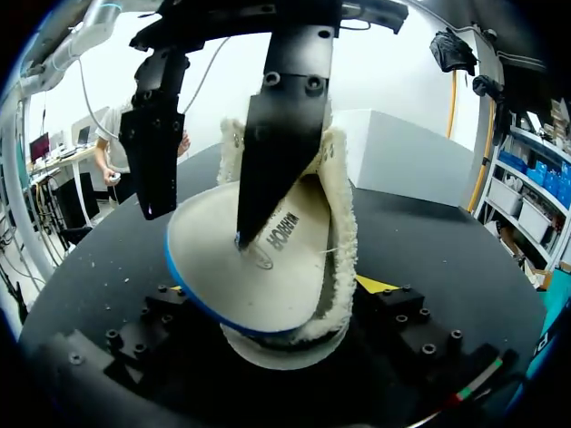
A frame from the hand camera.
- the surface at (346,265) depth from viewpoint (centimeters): 8.5
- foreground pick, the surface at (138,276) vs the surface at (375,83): surface at (138,276)
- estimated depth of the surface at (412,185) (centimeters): 30.6
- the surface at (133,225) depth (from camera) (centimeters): 16.6
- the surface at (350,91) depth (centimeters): 114.9
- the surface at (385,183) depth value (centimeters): 31.1
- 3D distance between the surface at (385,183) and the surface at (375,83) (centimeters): 132.7
